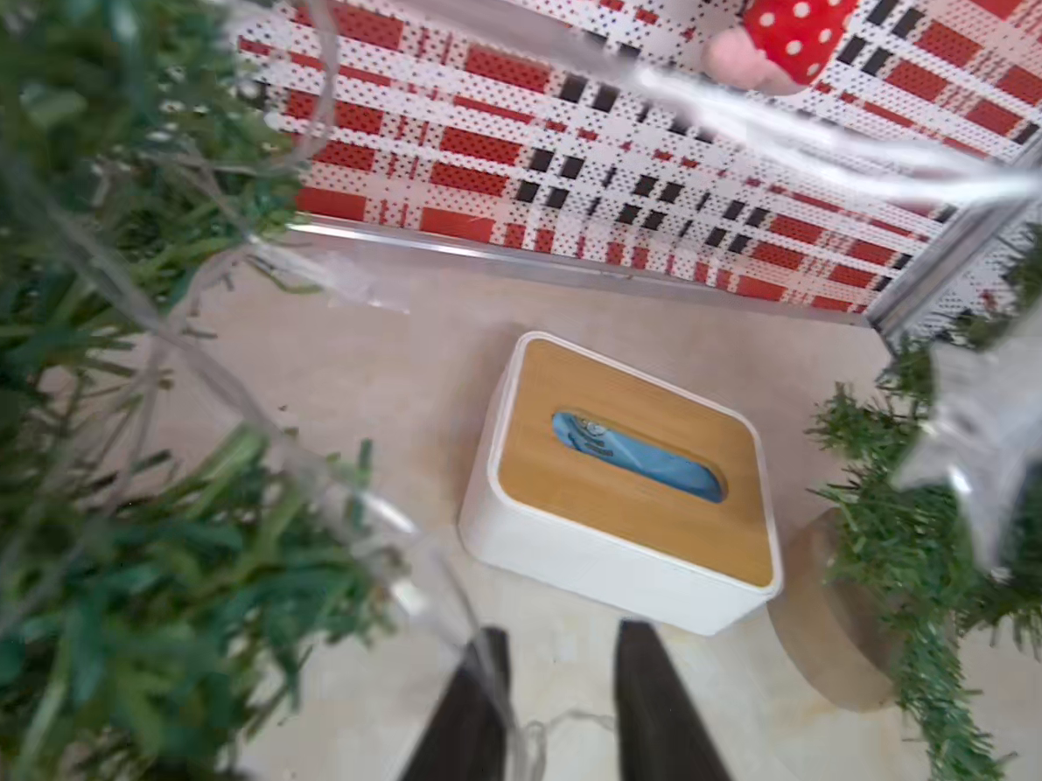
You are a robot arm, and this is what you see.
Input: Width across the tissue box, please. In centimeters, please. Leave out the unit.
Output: 18.5
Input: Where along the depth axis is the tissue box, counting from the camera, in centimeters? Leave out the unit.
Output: 30.5
